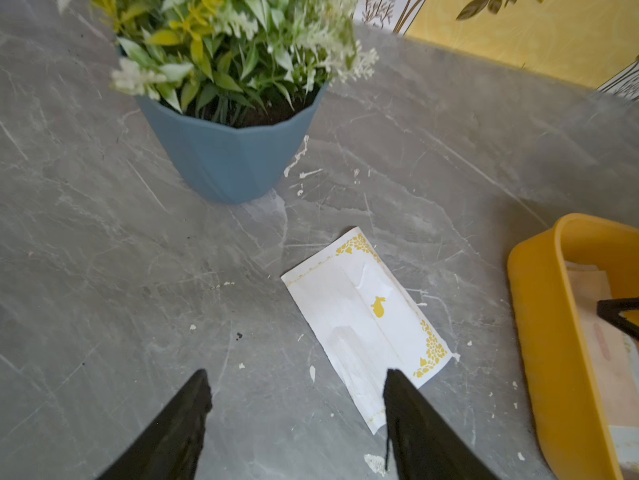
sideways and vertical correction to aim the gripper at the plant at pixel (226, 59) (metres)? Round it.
left: 0.03, up: 0.10
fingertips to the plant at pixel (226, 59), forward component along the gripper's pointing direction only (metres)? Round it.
0.09
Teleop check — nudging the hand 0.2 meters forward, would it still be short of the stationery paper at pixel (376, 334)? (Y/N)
N
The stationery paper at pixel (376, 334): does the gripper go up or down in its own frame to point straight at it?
down
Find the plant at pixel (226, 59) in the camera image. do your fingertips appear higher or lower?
lower
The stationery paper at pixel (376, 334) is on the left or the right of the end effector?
right
